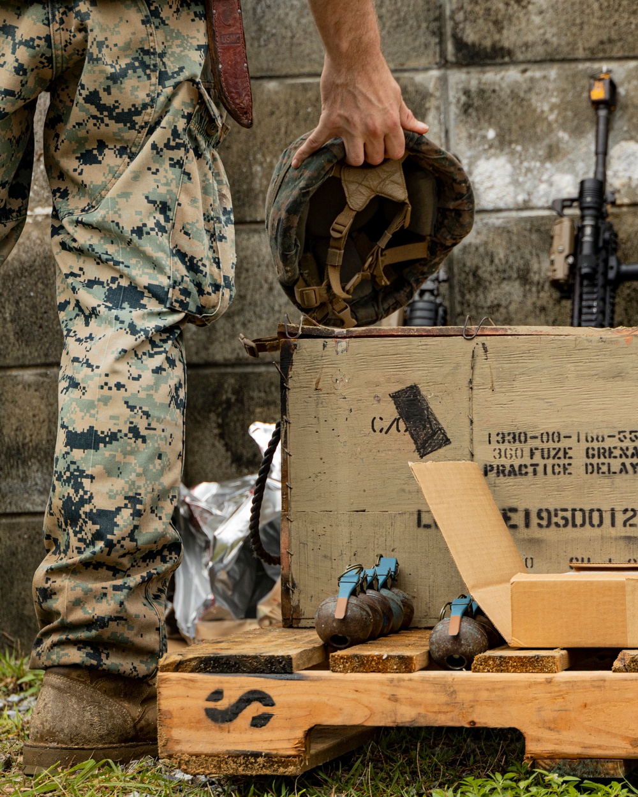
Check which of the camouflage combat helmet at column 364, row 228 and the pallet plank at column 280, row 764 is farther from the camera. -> The camouflage combat helmet.
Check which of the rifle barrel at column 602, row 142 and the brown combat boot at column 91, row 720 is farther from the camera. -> The rifle barrel.
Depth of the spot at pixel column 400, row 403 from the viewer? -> 1.55 m.
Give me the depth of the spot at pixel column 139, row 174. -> 1.49 m.
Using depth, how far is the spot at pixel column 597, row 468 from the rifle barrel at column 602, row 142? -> 0.86 m.
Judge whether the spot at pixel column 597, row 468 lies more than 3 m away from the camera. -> No.
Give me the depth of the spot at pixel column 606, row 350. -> 1.52 m.
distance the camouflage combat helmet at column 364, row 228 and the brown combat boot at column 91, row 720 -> 0.71 m.
